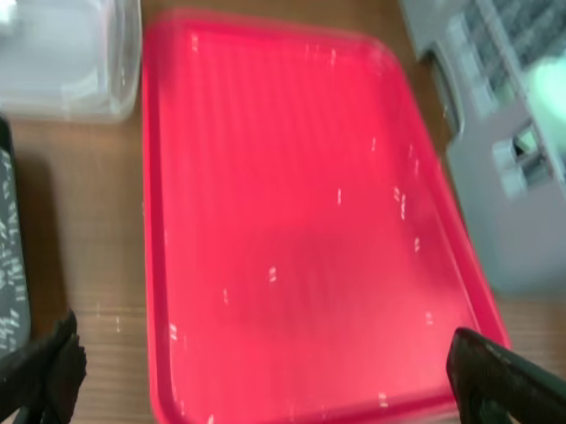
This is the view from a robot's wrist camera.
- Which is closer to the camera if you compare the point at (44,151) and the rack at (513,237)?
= point at (44,151)
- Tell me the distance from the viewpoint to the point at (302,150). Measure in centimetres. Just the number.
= 37.7
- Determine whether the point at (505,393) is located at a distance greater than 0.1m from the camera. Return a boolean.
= false
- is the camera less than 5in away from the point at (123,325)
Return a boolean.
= false
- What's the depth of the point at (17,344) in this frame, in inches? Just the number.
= 9.2
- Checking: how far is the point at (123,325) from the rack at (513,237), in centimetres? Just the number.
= 35.1
